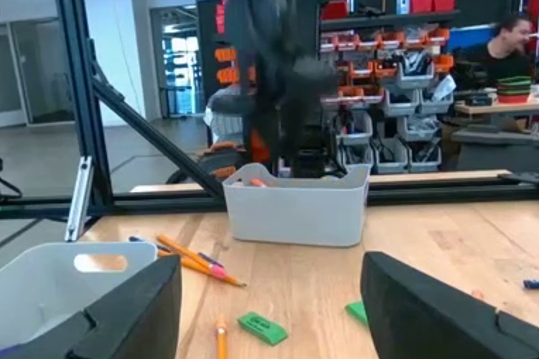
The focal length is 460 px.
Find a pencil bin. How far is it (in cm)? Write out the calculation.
Pixel: (301, 211)
Opposite edges: (227, 204), (364, 206)
Size in the image = √((364 − 227)² + (206 − 204)²) = 137 px
Actual size ≈ 17.7 cm
Depth = focal length × actual size / size in the image = 460 × 17.7 / 137 = 59.4 cm
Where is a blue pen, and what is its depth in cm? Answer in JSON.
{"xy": [532, 283], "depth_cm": 46.0}
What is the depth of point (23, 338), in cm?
43.5
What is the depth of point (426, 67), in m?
2.097
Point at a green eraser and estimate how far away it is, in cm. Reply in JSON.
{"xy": [257, 325], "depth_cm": 42.9}
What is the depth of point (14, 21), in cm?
476.2
